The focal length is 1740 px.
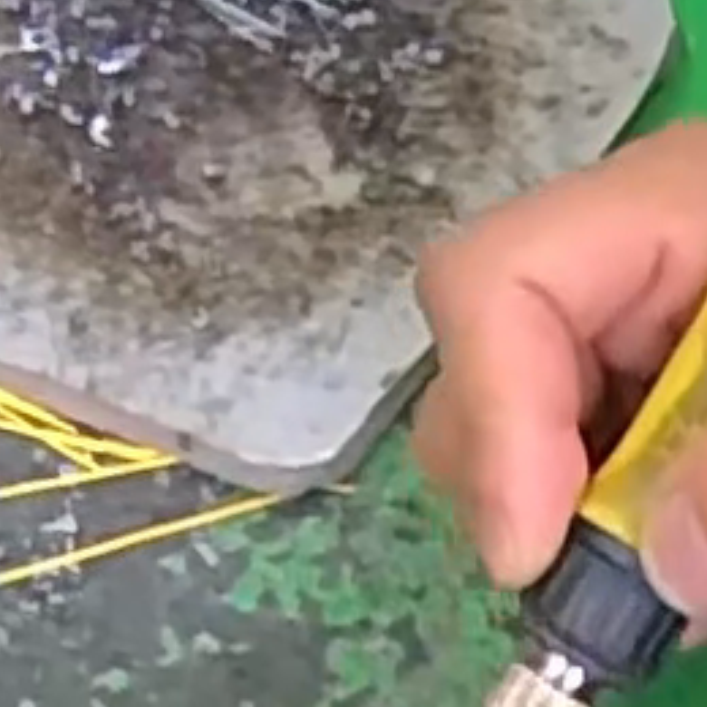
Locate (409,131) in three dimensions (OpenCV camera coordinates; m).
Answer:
(0.010, -0.041, 0.320)

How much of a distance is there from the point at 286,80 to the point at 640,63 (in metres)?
0.067

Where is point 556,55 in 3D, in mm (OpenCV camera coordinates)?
(39, -57, 333)

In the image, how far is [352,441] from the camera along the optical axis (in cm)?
28.2

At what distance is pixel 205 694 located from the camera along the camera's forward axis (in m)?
0.268

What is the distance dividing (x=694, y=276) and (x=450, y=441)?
38 millimetres

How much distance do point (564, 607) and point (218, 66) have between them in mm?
151

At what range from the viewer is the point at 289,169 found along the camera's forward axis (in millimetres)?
313

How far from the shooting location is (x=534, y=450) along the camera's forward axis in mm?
218

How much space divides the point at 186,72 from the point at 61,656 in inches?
4.59

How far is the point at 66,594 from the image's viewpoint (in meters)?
0.276

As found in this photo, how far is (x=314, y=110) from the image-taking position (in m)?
0.322

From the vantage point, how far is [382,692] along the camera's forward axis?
269 mm

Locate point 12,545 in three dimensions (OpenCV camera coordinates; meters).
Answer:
(-0.055, 0.031, 0.280)

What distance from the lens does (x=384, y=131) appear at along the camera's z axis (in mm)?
320

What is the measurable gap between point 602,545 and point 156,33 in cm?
16.0

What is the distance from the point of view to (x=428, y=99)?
32.6cm
